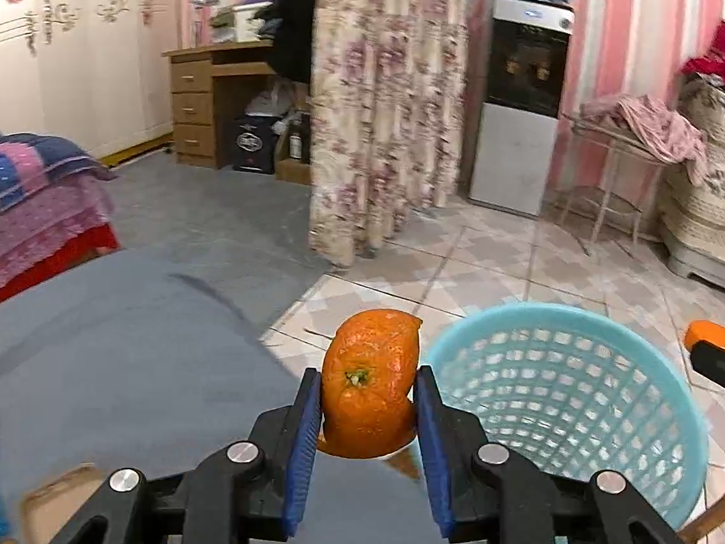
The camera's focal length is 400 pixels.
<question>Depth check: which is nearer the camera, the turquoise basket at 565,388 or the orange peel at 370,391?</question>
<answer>orange peel</answer>
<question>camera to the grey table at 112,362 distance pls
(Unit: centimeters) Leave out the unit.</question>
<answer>26.3</answer>
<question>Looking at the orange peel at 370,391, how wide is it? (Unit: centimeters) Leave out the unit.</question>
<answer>2.5</answer>
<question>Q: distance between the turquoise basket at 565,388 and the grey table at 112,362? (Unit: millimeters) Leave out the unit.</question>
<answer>430</answer>
